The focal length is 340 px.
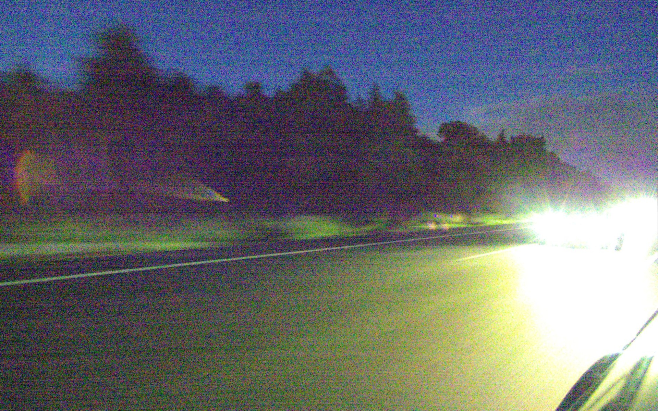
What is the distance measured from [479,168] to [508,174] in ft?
19.2

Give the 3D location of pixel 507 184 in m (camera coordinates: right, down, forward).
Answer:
(22.39, -1.98, 41.75)

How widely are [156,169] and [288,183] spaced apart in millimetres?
7416

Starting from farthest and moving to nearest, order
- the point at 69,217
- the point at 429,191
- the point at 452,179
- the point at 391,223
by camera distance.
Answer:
the point at 452,179 → the point at 429,191 → the point at 391,223 → the point at 69,217

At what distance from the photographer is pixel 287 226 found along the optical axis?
15.5m

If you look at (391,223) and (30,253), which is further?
(391,223)

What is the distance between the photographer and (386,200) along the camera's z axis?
2540 centimetres

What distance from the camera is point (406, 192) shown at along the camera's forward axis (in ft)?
91.8

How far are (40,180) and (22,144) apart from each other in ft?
4.63

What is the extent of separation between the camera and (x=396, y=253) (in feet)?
33.3

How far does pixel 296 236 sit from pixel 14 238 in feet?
29.1

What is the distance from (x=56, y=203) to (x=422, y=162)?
91.4ft

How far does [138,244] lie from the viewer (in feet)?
35.1

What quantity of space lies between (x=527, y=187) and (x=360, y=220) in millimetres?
37558

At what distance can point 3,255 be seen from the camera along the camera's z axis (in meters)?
8.74

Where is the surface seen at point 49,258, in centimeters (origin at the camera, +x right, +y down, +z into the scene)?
(-739, 147, 913)

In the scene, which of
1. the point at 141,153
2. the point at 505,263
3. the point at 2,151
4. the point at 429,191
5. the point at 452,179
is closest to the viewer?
the point at 505,263

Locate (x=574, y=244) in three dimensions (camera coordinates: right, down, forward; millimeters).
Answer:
(9450, 1572, 12870)

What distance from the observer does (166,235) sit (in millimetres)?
11862

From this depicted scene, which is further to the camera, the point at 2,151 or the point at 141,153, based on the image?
the point at 141,153

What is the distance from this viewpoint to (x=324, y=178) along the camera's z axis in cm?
2266

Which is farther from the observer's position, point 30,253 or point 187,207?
point 187,207

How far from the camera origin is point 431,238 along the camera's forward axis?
14983 millimetres
